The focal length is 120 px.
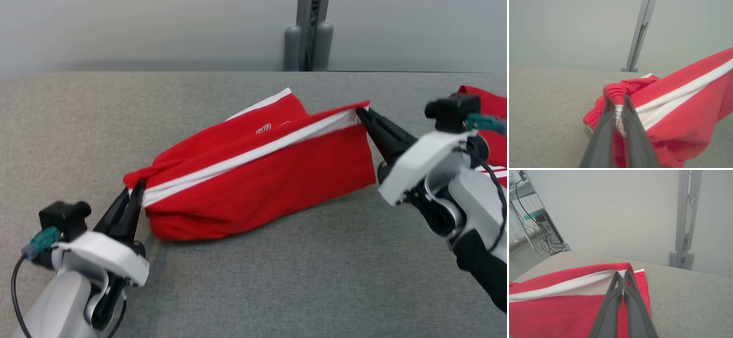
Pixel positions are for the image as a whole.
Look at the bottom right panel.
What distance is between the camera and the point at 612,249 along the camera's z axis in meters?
0.817

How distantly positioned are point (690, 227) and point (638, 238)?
26.0cm

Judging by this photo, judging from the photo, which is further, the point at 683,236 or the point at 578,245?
the point at 578,245

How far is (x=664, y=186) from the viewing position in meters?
0.477

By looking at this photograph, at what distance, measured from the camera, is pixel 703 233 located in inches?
19.35

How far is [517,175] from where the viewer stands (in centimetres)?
92.8

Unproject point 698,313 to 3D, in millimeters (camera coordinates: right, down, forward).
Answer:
(141, 108, 196)

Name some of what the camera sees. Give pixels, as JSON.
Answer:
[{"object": "garment", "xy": [554, 310]}]

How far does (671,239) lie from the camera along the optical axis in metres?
0.565

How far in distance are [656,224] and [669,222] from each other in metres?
0.061

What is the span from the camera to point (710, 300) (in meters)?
0.213

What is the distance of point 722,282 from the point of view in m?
0.243

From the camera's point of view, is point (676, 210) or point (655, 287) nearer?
point (655, 287)

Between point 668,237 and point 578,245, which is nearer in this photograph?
point 668,237

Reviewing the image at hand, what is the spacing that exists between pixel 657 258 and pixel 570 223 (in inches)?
26.87

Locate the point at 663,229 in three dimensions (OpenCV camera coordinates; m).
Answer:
(0.207, -0.117, 0.562)

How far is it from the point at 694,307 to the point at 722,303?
54 millimetres

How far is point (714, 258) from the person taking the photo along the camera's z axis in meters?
0.519
